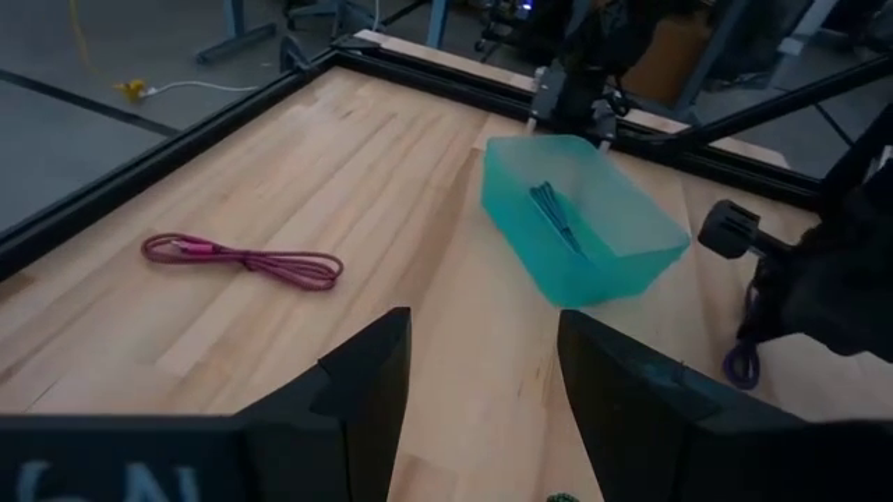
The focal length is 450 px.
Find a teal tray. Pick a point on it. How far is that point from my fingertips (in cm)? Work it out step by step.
Where the fingertips would meet: pixel (491, 333), depth ~ 11.0 cm
Teal tray: pixel (590, 267), depth ~ 35.9 cm
Forward = object depth - fingertip depth = 35.9 - 11.0 = 24.9 cm
Right of the fingertips ~ 10.2 cm
Down from the fingertips ~ -0.9 cm
Distance = sqrt(forward**2 + right**2 + down**2) = sqrt(24.9**2 + 10.2**2 + (-0.9)**2) = 26.9 cm
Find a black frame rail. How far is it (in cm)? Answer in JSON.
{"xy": [680, 151], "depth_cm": 63.5}
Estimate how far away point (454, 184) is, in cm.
50.9
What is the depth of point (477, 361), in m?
0.339
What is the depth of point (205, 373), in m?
0.293
